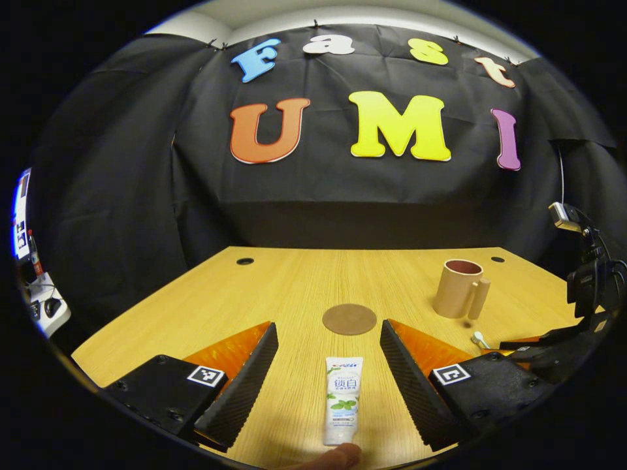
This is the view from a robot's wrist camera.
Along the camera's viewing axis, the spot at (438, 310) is 11.4 in out.
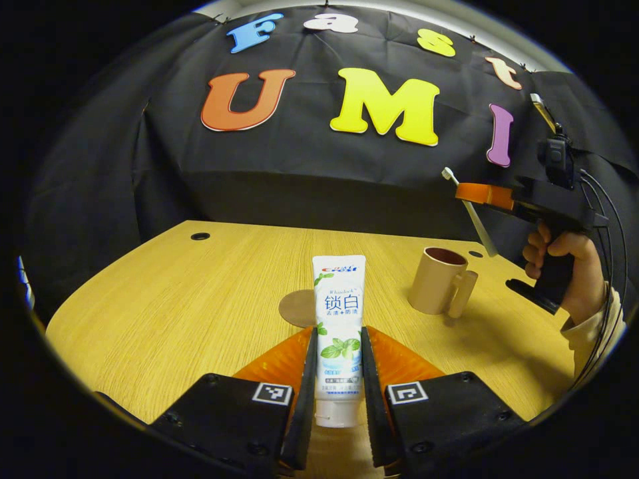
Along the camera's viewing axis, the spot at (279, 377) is 3.1 in out.
